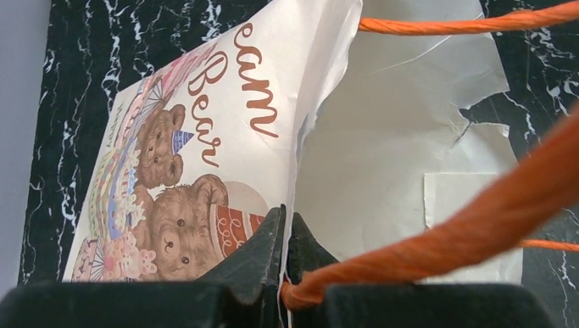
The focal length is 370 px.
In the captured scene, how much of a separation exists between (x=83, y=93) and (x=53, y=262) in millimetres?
210

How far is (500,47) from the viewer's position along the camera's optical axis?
1.092ft

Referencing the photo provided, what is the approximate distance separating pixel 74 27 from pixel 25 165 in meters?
0.208

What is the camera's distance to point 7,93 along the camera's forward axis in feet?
1.568

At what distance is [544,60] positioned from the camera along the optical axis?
317 mm

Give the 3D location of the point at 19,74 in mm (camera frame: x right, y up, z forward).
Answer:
(-368, 123, 499)

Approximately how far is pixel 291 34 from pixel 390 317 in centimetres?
15.2

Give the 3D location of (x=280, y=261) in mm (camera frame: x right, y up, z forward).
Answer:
(-2, -24, 91)

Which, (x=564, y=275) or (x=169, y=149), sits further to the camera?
(x=564, y=275)

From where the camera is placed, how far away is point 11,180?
446 millimetres

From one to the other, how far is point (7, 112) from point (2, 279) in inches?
8.33

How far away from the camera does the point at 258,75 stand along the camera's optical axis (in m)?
0.167

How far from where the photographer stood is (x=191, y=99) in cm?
18.7

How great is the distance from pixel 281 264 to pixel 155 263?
0.371 feet

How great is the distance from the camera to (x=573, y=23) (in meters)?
0.321

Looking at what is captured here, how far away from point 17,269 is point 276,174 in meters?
0.402

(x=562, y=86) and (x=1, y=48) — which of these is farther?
(x=1, y=48)

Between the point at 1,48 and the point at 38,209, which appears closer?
the point at 38,209

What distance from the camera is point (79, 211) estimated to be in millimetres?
403

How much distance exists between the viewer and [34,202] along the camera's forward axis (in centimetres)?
42.6

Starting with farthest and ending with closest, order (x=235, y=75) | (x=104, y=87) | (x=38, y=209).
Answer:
1. (x=104, y=87)
2. (x=38, y=209)
3. (x=235, y=75)

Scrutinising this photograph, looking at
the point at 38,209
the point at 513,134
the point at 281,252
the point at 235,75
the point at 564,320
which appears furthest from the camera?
the point at 38,209

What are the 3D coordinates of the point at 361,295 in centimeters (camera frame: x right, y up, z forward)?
(0.6, -1.2, 3.2)
